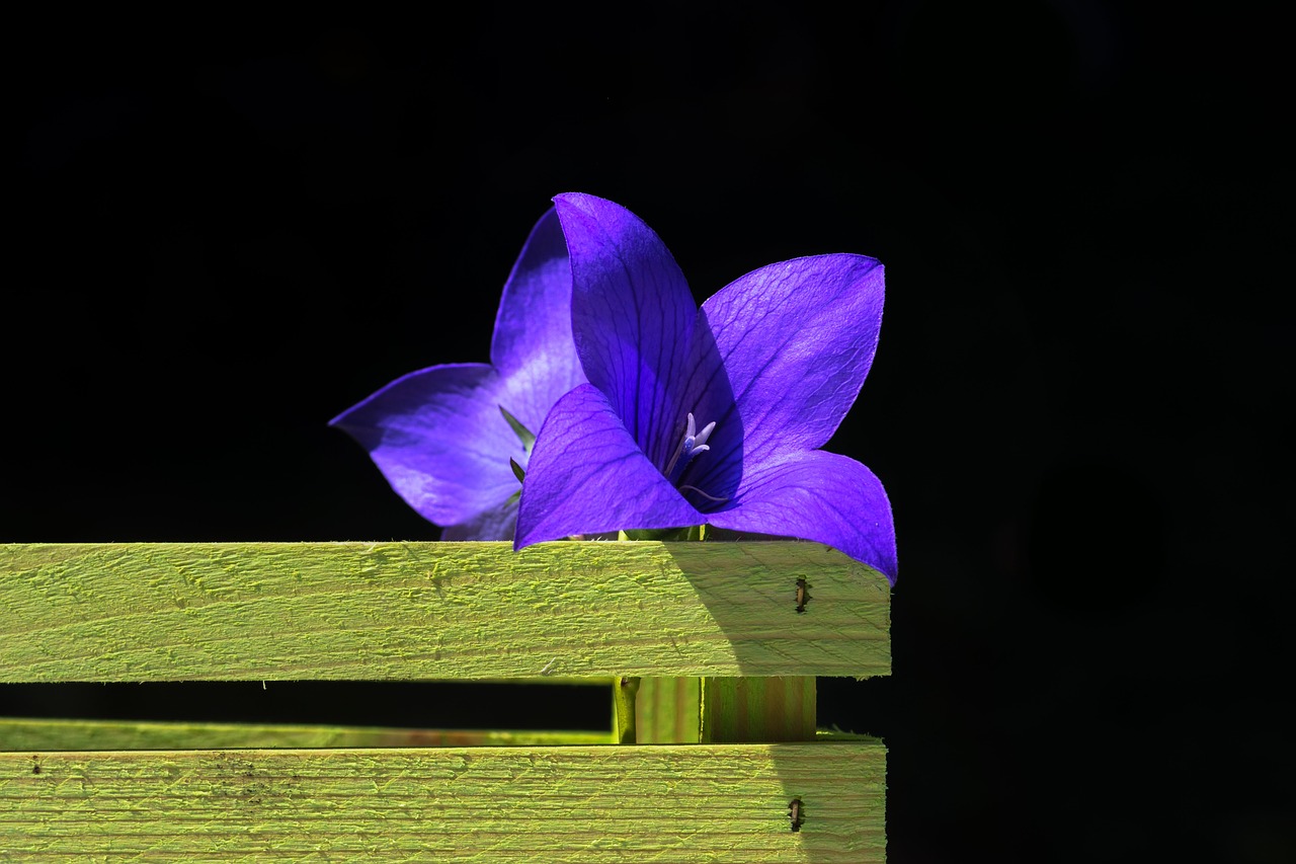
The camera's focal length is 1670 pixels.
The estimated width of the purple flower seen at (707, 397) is fifty-five millimetres.
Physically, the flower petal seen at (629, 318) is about forty-six millimetres in length.
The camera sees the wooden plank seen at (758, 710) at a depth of two hundred eighty-eight millimetres.
